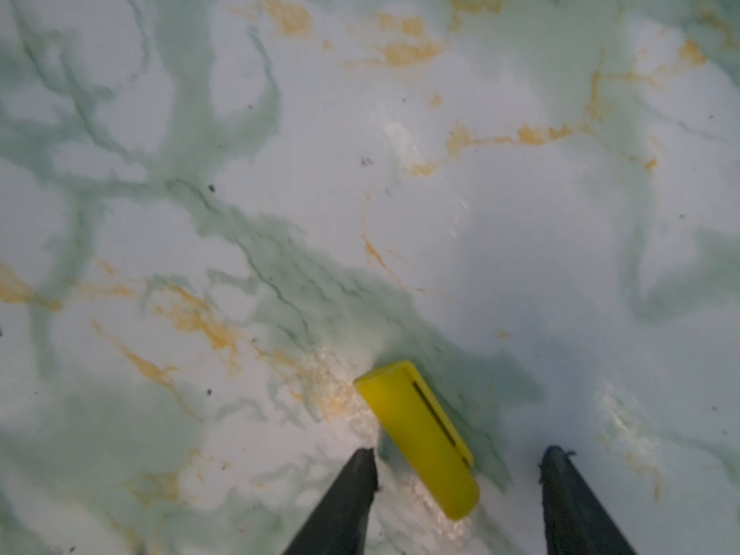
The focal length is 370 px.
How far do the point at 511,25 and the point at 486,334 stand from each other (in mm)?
72

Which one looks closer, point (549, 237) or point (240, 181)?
point (549, 237)

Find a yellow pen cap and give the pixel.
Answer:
(421,436)

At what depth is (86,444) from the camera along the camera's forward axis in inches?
5.52

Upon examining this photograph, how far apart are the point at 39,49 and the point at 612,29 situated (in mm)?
155

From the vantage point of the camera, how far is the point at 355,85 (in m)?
0.095

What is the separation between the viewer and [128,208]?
12.3 cm

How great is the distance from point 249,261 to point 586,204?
9.2cm

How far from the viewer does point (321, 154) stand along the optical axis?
101 millimetres

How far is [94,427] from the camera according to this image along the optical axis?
0.138m

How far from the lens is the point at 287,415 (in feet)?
0.378

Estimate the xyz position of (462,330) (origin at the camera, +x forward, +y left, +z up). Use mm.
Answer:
(94, -25, -13)

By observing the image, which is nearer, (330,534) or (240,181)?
(330,534)

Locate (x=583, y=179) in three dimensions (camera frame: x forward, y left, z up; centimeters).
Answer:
(7.9, -5.2, 2.2)

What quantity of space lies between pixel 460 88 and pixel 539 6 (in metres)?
0.025

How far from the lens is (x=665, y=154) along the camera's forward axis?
72 millimetres

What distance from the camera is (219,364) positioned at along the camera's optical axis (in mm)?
120

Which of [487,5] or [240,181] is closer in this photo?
[487,5]
